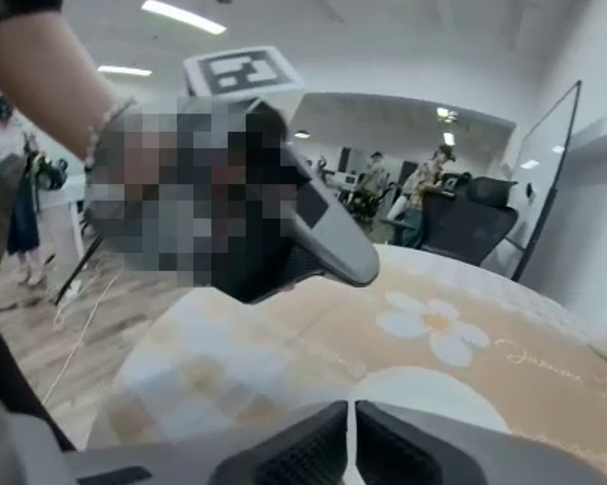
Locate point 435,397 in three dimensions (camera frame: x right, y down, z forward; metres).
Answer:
(0.114, 0.135, 0.147)

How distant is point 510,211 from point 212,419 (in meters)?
1.283

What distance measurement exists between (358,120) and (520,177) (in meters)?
3.416

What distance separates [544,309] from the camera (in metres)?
0.356

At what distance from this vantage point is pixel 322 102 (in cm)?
431.4

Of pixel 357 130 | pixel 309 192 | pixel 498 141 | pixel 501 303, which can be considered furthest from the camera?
pixel 357 130

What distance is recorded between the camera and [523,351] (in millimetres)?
205

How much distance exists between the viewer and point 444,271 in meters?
0.501

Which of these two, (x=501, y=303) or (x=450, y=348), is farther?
(x=501, y=303)

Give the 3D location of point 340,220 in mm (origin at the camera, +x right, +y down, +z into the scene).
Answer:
(22, -14, 138)

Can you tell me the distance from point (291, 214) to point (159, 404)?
0.165 m

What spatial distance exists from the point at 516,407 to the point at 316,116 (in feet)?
16.876

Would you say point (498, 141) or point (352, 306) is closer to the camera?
point (352, 306)

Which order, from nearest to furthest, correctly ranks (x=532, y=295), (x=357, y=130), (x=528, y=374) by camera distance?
(x=528, y=374) → (x=532, y=295) → (x=357, y=130)

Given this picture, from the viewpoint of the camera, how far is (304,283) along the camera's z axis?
342 mm

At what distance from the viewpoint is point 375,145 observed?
404.6 centimetres

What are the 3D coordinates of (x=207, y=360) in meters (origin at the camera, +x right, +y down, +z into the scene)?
(-0.088, 0.099, 0.180)

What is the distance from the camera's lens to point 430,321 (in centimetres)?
27.2

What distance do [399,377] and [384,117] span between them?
4535mm

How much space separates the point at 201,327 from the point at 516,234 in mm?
1433

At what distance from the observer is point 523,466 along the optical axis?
0.063 metres

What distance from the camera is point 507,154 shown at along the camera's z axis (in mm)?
2013
